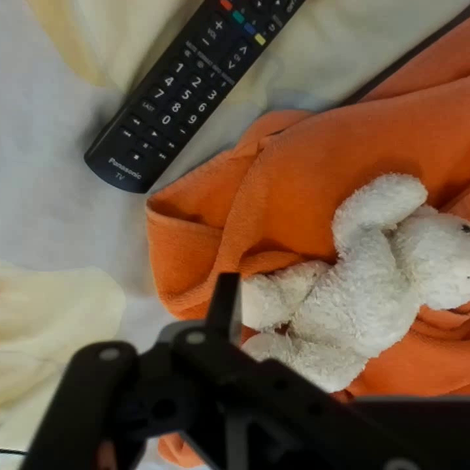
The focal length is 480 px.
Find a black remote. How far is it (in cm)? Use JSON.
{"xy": [234, 27], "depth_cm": 31.0}
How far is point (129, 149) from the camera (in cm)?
32.1
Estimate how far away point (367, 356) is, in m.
0.341
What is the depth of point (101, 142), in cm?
31.3
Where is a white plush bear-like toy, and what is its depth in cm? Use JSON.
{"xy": [419, 260], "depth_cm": 31.7}
